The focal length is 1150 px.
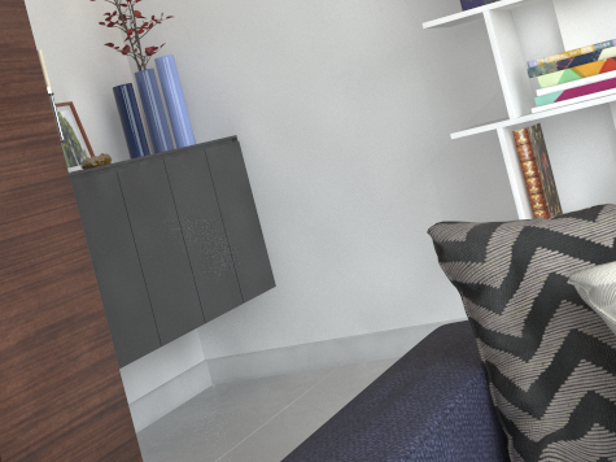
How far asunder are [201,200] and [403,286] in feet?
2.59

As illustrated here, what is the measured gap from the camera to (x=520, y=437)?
4.85 ft

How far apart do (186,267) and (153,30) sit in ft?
3.56

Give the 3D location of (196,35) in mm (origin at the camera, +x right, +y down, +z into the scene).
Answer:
(-419, -733, 4253)

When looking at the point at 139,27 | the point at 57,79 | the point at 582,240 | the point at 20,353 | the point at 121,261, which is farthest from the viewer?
the point at 139,27

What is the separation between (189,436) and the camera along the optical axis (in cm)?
374

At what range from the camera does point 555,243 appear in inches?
60.5

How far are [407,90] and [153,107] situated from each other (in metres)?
0.92

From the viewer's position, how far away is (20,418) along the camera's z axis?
283cm

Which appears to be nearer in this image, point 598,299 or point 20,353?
point 598,299

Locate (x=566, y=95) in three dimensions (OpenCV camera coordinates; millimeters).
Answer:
(781, -413, 3499)

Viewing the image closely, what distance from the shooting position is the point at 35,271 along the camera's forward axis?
298 cm

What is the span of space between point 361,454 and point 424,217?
2.81 metres

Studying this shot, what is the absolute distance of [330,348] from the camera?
426 cm

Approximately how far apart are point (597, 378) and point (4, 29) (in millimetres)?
2103

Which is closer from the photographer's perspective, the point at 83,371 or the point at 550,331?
the point at 550,331

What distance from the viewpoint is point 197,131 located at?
4.33m

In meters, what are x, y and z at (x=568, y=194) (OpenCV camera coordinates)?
(0.86, -0.12, 3.82)

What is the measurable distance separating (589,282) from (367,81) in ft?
8.75

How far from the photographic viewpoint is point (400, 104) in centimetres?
399

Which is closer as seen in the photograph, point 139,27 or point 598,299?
point 598,299

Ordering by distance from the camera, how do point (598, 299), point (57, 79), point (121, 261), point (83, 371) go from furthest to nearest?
point (57, 79)
point (121, 261)
point (83, 371)
point (598, 299)

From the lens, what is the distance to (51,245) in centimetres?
306
